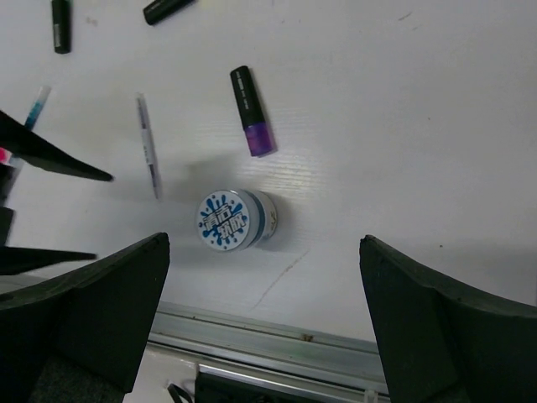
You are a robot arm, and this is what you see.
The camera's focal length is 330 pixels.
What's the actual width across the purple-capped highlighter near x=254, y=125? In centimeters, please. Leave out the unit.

2.6

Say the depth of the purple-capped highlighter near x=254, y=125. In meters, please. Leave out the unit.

0.370

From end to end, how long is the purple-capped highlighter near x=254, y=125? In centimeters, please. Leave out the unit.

10.6

